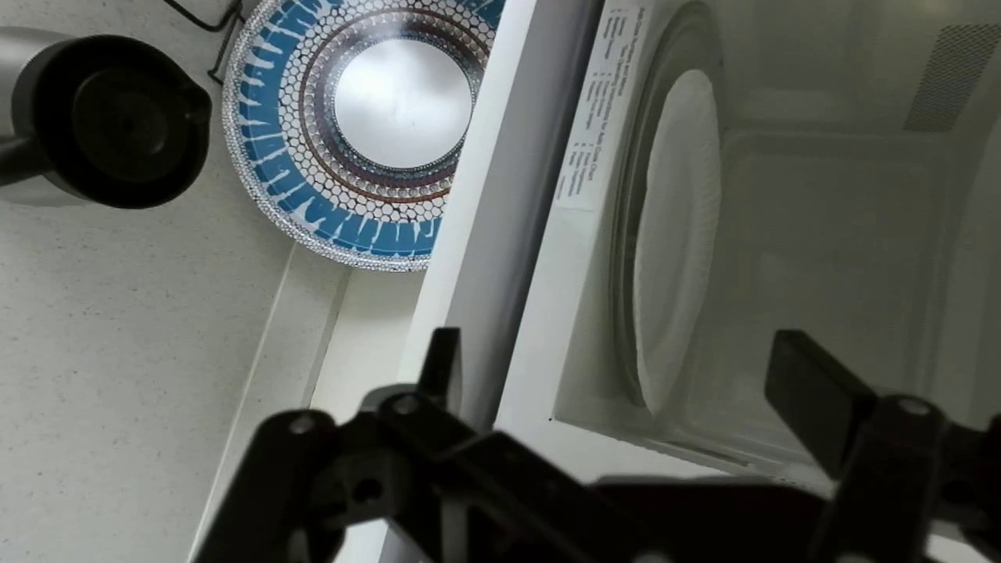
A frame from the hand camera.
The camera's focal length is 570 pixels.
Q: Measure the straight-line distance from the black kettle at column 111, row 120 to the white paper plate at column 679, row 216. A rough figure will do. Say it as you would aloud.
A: Forty-three centimetres.
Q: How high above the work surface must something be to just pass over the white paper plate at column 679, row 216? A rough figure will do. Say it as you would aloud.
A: Fifty-eight centimetres.
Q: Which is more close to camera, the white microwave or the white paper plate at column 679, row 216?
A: The white paper plate.
